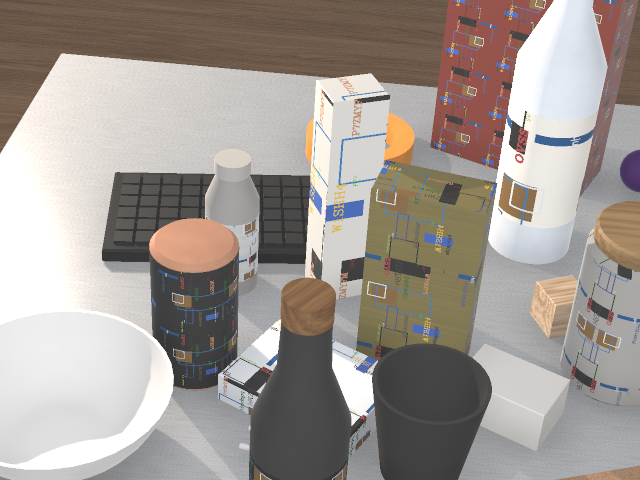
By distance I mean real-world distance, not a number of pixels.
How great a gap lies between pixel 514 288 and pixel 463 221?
21.1 cm

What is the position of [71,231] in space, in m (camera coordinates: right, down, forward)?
(-0.227, -0.008, 1.080)

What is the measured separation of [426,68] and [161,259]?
2436 millimetres

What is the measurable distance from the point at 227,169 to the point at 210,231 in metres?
0.086

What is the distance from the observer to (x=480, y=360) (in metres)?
0.907

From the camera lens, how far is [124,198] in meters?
1.099

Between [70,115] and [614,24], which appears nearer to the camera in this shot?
[614,24]

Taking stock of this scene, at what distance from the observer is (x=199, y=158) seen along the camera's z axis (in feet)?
3.922

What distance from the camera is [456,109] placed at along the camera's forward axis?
119.8 cm

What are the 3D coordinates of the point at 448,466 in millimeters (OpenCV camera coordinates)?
(89, 156, 817)

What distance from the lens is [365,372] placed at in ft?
2.968

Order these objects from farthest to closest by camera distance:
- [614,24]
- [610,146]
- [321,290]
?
[610,146], [614,24], [321,290]

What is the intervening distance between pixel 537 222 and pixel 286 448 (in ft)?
1.479

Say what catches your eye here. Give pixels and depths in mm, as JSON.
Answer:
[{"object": "bowl", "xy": [77, 393], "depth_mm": 899}]

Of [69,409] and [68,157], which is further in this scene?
[68,157]

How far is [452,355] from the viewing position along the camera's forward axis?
2.767 feet

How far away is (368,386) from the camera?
2.926ft

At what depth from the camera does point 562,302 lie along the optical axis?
0.975 metres
